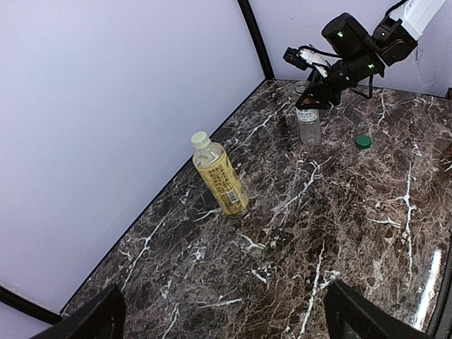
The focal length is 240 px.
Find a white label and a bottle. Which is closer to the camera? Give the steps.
White label: pixel (305, 116), depth ≈ 53.4 cm
Bottle: pixel (210, 160), depth ≈ 42.3 cm
Depths: 42.3 < 53.4
Answer: bottle
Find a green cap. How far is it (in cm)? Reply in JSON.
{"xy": [363, 141], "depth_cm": 51.6}
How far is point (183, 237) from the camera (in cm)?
54.5
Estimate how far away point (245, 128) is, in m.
0.753
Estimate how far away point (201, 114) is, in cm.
77.8
